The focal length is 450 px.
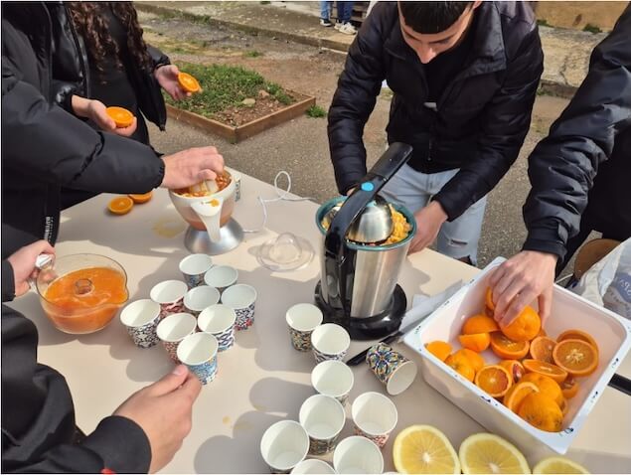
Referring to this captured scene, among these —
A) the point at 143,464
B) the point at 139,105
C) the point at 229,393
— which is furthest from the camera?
the point at 139,105

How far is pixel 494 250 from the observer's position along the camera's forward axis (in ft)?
9.76

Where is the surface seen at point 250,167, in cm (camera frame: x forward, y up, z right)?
(401, 62, -57)

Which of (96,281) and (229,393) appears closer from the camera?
(229,393)

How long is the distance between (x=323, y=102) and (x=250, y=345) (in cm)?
425

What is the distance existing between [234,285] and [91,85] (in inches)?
52.9

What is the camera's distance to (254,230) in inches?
62.6

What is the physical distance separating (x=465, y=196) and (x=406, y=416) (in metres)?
0.84

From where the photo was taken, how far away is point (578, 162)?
1.31 meters

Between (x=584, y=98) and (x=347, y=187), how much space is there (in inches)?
30.7

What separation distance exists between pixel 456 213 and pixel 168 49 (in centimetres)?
619

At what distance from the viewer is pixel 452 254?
2037 millimetres

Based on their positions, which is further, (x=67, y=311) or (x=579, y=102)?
(x=579, y=102)

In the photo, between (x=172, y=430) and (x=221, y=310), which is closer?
(x=172, y=430)

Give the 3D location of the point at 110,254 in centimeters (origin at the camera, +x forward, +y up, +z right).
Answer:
(149, -6, -68)

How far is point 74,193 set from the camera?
1.74m

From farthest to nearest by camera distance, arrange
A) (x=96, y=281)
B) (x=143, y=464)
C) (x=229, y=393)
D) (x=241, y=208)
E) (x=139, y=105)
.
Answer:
(x=139, y=105), (x=241, y=208), (x=96, y=281), (x=229, y=393), (x=143, y=464)

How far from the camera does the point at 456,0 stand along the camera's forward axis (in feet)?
3.91

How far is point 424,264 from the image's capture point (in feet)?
4.72

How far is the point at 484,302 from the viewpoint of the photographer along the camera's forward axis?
1.24 meters

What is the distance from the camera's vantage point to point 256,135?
4.51 meters

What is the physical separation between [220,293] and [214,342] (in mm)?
197

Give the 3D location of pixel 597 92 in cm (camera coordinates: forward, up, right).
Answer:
(133, 43, 83)
